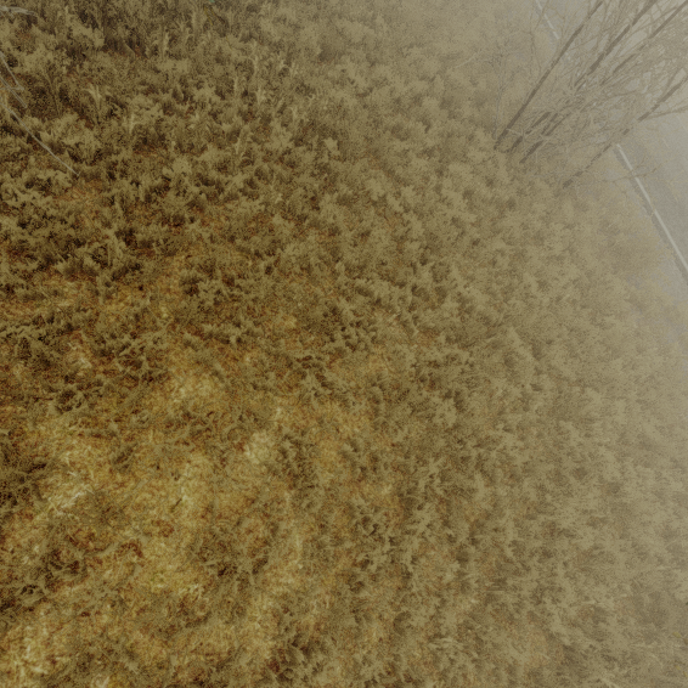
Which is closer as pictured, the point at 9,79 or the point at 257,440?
the point at 257,440

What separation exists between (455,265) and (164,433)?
6.20 metres

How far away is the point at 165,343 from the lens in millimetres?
4936

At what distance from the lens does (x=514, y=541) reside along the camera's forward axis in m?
6.31

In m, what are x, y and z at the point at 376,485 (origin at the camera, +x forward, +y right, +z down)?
(5.83, 0.47, 2.12)

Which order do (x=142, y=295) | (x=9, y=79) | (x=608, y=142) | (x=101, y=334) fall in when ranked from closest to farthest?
(x=101, y=334) → (x=142, y=295) → (x=9, y=79) → (x=608, y=142)

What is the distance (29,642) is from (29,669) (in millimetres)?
223

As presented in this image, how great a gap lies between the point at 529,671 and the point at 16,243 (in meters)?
9.20

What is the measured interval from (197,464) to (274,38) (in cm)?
872

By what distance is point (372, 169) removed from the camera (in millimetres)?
8643

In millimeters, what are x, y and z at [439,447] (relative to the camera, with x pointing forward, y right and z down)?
(5819, 1410, 1548)

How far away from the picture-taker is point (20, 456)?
3.87 m

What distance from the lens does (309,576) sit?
4.99 meters

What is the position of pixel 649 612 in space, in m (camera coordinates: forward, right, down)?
(6.75, 5.20, 4.57)

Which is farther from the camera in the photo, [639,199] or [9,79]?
[639,199]

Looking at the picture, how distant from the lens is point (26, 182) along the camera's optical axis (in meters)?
5.18

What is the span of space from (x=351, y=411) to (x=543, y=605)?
3.99 m

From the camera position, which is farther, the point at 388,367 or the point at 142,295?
the point at 388,367

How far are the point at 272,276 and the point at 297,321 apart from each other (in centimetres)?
86

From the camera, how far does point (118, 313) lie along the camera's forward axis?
16.4 ft

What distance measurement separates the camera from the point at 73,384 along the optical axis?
439 cm

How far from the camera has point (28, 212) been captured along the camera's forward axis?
4.99m

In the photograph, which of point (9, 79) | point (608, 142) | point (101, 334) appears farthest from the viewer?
point (608, 142)
